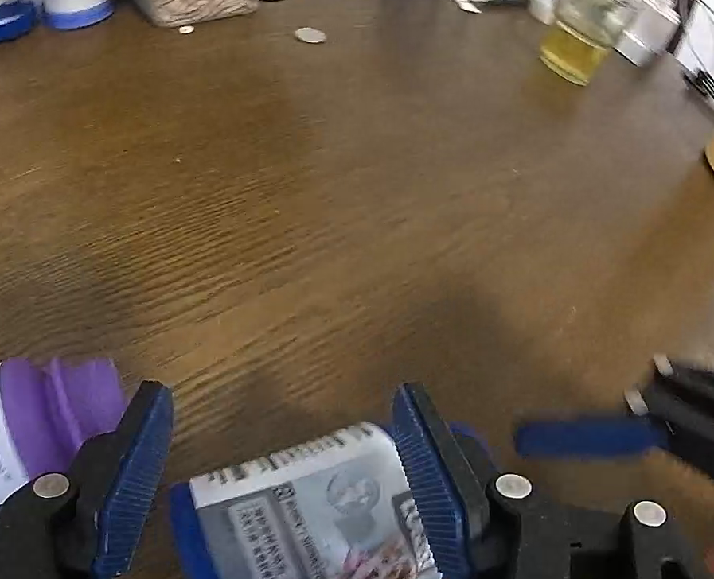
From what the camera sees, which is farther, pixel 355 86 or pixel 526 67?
pixel 526 67

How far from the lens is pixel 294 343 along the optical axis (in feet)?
0.693

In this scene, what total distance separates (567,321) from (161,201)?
0.750 feet

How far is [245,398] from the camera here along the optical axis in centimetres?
19.2

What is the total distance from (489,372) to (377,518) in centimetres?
12.8

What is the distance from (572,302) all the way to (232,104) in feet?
0.789

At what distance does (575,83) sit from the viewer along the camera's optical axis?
43.2 centimetres

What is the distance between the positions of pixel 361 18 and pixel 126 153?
10.42 inches

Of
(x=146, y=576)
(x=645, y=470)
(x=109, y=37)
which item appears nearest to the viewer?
(x=146, y=576)

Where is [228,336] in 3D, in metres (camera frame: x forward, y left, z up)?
(0.205, 0.055, -0.020)

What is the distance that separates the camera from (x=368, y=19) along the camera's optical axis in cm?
40.1

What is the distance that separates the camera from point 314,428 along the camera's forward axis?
19.3 cm

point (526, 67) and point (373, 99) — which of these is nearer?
point (373, 99)

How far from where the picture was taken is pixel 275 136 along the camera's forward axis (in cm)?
28.1

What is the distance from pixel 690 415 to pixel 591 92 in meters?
0.397

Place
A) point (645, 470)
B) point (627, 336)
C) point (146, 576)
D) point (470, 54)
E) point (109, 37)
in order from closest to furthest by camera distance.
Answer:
point (146, 576) → point (645, 470) → point (627, 336) → point (109, 37) → point (470, 54)

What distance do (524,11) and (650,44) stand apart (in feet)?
0.615

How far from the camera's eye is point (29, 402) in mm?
112

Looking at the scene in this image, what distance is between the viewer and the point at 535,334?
0.247 metres

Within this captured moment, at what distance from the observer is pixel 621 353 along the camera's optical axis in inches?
10.06

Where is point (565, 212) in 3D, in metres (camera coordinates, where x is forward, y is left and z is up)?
(0.310, -0.143, 0.050)

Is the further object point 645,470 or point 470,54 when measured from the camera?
point 470,54

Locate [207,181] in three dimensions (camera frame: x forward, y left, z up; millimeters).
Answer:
(250, 79, 58)
